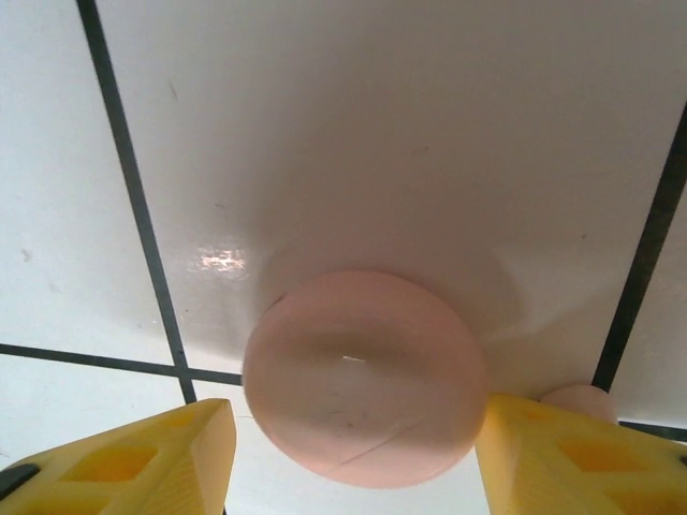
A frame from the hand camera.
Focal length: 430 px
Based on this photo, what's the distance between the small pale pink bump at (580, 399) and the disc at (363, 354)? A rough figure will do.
5 cm
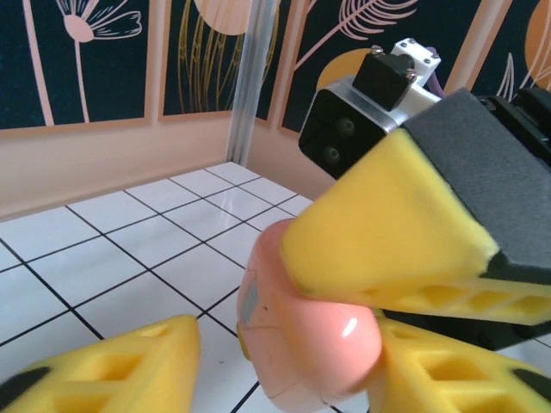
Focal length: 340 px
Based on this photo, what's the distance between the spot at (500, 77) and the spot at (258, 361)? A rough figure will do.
65 cm
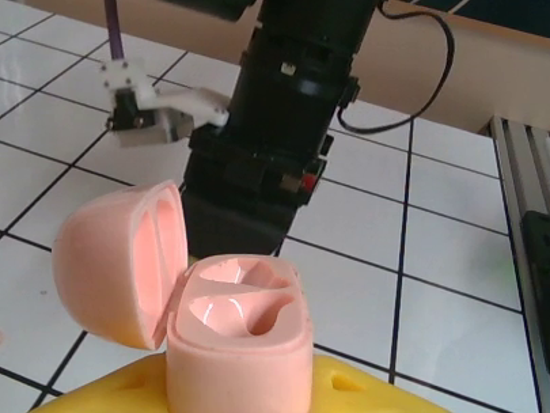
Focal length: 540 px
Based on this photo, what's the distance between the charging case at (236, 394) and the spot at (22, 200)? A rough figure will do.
41 cm
